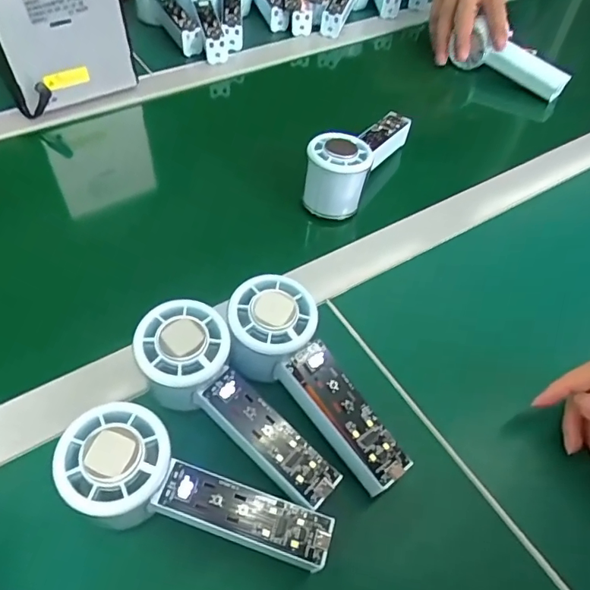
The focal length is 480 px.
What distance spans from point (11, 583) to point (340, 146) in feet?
1.24

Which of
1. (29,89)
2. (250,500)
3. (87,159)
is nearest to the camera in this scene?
(250,500)

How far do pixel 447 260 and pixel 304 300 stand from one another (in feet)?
0.57

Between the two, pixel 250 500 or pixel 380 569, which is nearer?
pixel 250 500

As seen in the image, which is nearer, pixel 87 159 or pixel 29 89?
pixel 29 89

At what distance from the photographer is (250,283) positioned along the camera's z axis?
31.8 centimetres

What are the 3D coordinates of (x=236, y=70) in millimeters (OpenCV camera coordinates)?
(-74, -281, 604)

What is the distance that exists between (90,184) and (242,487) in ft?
1.51

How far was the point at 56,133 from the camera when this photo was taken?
20.63 inches

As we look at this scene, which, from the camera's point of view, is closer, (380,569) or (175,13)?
(380,569)

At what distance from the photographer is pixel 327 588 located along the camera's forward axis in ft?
0.92

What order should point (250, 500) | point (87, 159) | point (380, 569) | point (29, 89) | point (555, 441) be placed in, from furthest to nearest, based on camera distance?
1. point (87, 159)
2. point (29, 89)
3. point (555, 441)
4. point (380, 569)
5. point (250, 500)

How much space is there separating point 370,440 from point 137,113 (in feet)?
1.55

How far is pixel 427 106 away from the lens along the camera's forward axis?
651 millimetres

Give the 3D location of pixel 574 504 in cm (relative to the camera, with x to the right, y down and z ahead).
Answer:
(17.9, 13.5, 31.5)

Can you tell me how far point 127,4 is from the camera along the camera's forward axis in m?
0.67

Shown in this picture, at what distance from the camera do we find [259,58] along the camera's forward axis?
0.62 meters

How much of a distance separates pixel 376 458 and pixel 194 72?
1.681 feet

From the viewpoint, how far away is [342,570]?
28.8cm

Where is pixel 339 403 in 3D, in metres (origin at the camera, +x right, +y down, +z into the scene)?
(0.026, 0.065, 0.292)

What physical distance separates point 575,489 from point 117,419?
11.41 inches

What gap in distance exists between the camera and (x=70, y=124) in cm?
52.6

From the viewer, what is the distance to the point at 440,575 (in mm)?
289
